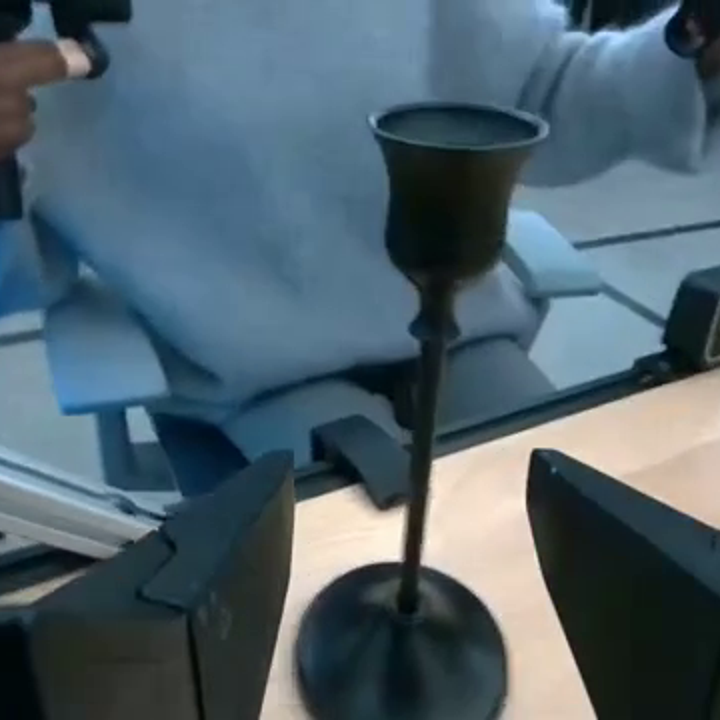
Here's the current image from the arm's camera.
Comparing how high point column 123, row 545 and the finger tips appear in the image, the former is lower.
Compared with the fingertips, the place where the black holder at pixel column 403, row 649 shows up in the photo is lower.
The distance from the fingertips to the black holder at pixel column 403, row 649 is 11.7 centimetres.
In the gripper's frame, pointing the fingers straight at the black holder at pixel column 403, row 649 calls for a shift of 0.8 centimetres right and 9.9 centimetres down.
